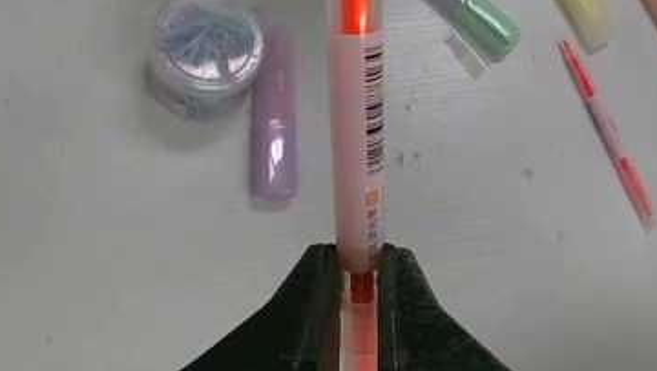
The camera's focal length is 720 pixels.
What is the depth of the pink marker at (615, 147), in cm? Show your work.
Actual span ≈ 14.4 cm
Edges: (564, 41), (653, 225)
Span in the image = √((653 − 564)² + (225 − 41)²) = 204 px
Depth = focal length × actual span / span in the image = 720 × 14.4 / 204 = 50.8 cm
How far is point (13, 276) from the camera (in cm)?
36.5
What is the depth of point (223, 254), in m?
0.402
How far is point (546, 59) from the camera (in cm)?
49.8
